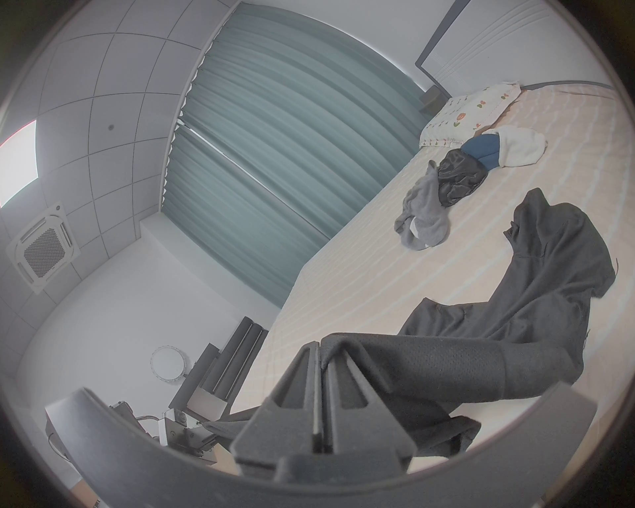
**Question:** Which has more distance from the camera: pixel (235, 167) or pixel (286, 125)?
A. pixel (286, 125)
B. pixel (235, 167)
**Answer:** B. pixel (235, 167)

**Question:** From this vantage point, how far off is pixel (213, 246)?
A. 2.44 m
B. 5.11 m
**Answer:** A. 2.44 m

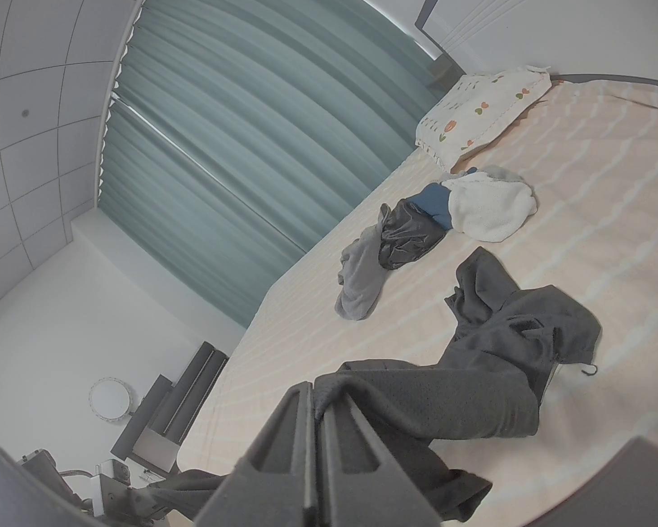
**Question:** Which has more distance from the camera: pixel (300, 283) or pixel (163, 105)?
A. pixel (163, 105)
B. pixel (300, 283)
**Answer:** A. pixel (163, 105)

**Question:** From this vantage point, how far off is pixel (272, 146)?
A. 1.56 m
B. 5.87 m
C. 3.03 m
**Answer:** A. 1.56 m

